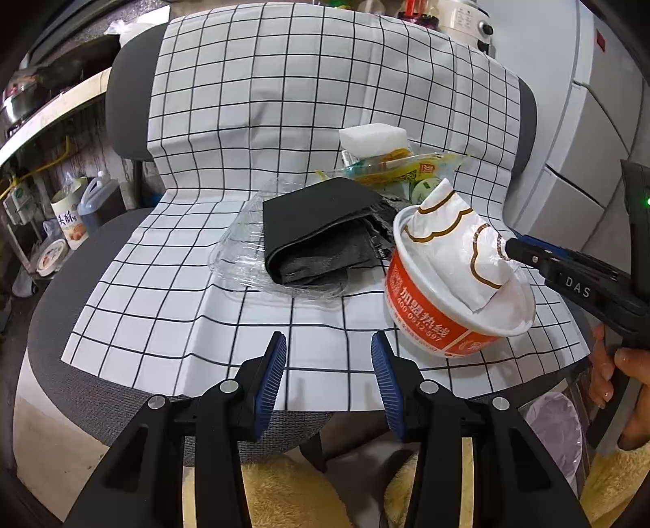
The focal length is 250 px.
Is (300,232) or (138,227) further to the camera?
(138,227)

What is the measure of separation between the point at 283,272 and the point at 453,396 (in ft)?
0.55

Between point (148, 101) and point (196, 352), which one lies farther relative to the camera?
point (148, 101)

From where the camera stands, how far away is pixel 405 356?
201 mm

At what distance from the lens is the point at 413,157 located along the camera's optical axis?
285 millimetres

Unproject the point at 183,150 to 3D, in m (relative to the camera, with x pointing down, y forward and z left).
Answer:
(-0.197, 0.306, 0.224)

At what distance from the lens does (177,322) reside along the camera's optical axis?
20.3 centimetres

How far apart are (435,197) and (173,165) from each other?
0.39 m

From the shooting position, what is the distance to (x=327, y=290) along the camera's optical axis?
0.24 metres

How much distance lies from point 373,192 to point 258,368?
19.3 cm

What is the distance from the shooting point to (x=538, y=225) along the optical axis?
480 mm

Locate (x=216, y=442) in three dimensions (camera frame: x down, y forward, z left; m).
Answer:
(0.044, 0.051, 0.029)

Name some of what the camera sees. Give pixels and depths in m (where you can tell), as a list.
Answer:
- clear plastic tray [240, 255]
- pale bag [552, 426]
- orange noodle bowl [430, 320]: 0.161 m
- white sponge block [374, 137]: 0.268 m
- crumpled white wrapper [454, 243]
- checked cloth [252, 121]: 0.299 m

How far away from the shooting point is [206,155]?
0.33 metres

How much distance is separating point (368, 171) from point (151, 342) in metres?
0.32

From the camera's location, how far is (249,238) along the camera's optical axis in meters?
0.29

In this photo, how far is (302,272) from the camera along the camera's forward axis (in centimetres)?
21.0

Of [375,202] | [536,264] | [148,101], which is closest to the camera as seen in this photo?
[536,264]
